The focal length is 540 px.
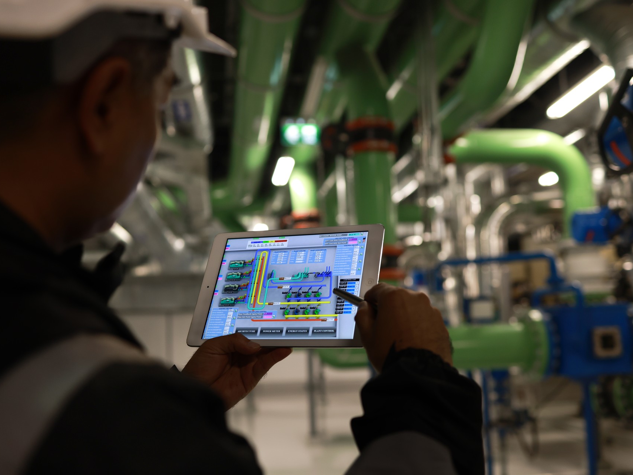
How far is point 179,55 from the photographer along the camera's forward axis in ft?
8.90

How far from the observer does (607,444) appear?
4.65 m

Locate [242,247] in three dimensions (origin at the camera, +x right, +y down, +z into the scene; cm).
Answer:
(-14, 2, 104)

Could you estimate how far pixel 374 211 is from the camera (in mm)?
3117

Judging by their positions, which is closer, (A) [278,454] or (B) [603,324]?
(B) [603,324]

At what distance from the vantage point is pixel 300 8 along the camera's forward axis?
262cm

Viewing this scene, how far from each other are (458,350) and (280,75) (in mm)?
1919

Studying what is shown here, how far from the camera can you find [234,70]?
4.34 m

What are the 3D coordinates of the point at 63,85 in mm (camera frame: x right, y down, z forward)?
(-219, -132, 473)

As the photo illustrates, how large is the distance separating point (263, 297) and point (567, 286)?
272cm

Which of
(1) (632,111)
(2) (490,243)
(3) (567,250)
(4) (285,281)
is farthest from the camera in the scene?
(2) (490,243)

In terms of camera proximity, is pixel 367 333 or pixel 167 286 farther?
pixel 167 286

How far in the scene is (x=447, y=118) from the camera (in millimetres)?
3965

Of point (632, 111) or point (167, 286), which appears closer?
point (632, 111)

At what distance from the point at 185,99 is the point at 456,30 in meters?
1.69

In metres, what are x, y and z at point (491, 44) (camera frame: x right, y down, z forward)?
(0.95, -1.05, 2.91)

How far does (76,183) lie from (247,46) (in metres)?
2.66

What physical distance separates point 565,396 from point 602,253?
131 inches

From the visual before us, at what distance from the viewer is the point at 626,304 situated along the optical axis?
9.87 ft

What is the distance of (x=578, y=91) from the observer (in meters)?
4.04

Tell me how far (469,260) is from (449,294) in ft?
3.12

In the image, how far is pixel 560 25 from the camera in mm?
2932

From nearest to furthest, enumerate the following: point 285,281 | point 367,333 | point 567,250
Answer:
point 367,333 → point 285,281 → point 567,250
